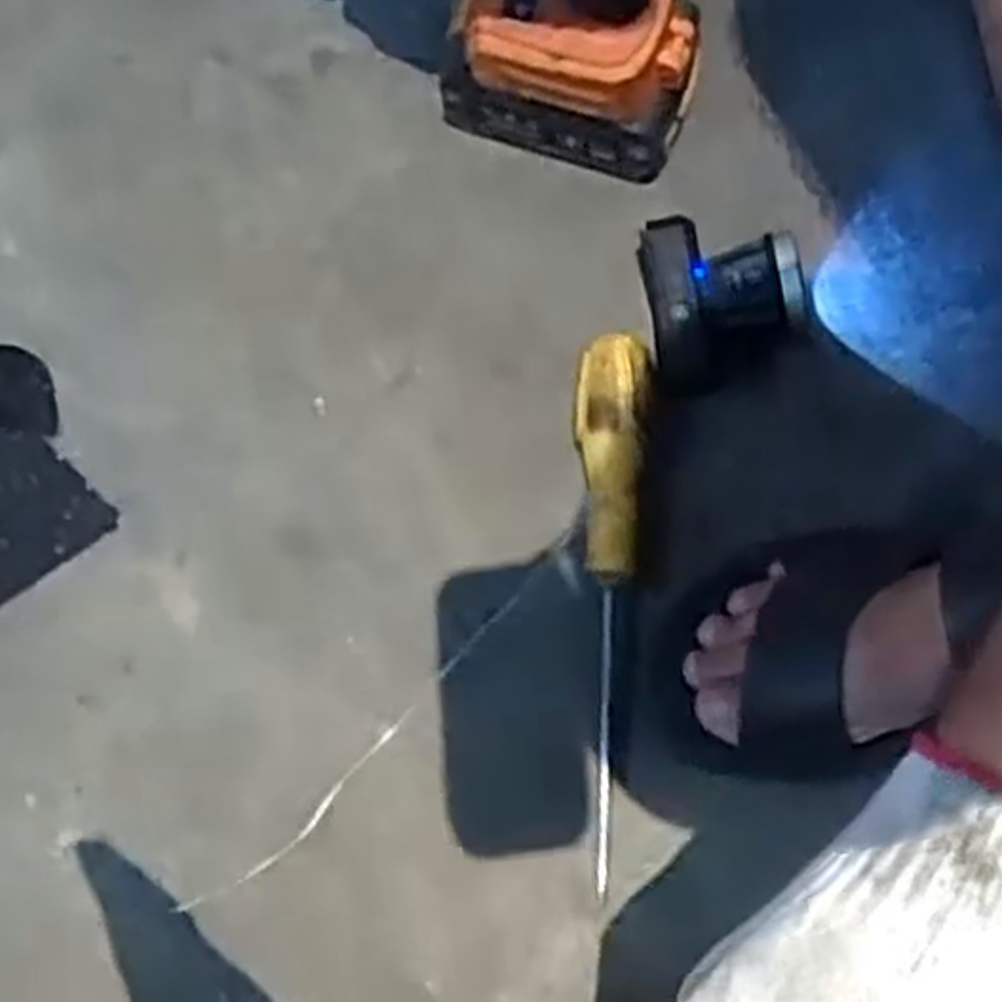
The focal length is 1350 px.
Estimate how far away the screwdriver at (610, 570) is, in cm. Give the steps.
Edge pixels: (603, 334), (603, 903)
Actual size across the line of sight ≈ 24.3 cm
Size in the image = 903 - 334 = 569 px
Distance from the camera = focal length * actual size / size in the image = 1350 * 24.3 / 569 = 57.7 cm
